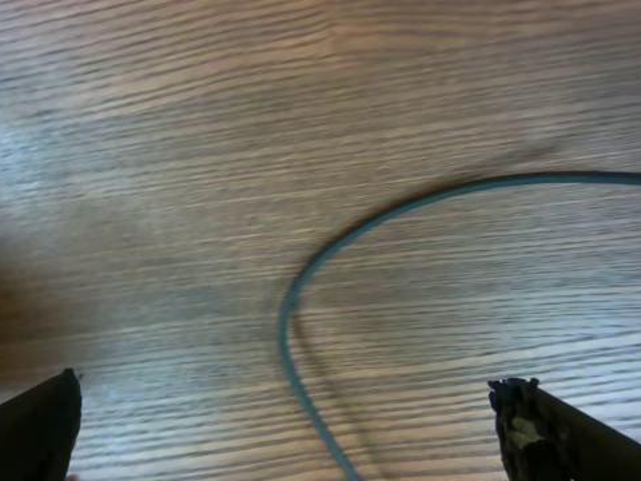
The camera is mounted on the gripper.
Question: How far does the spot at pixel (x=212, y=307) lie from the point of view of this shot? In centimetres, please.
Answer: around 17.4 cm

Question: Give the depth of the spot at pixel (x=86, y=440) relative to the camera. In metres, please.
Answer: around 0.188 m

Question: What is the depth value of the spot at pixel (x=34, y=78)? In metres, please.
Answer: around 0.150 m

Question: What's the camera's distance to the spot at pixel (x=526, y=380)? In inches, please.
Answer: around 7.3 in

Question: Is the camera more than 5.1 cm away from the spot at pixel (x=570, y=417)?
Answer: yes

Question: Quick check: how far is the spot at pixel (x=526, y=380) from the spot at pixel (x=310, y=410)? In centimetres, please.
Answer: around 9.1 cm

